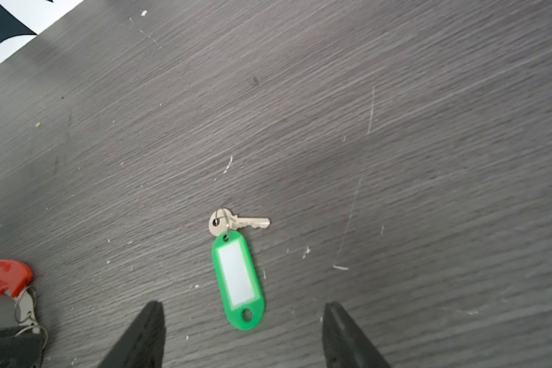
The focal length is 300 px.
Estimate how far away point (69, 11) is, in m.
0.426
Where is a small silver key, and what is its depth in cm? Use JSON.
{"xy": [224, 221], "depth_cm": 18.0}
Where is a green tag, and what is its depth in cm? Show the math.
Position in the image: (231, 255)
Edge pixels: (219, 286), (256, 275)
Apparent size = √((256 - 219)² + (286 - 275)²) = 39 px
Physical size ≈ 2.2 cm
Depth = focal length · physical size / apparent size = 300 · 2.2 / 39 = 16.9 cm
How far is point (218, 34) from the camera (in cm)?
25.4
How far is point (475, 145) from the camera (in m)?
0.138
